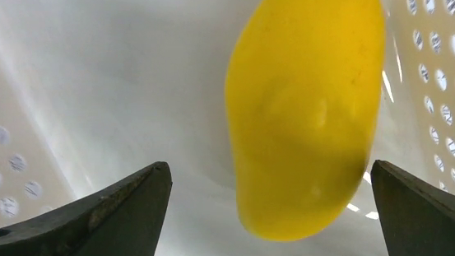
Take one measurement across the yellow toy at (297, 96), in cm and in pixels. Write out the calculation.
Actual size ≈ 6.0 cm
Edge pixels: (225, 90), (379, 104)
Size in pixels = √((379 - 225)² + (104 - 90)²) = 155 px
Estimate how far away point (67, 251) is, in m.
0.076
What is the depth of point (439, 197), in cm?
10.1
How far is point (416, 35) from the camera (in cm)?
15.4
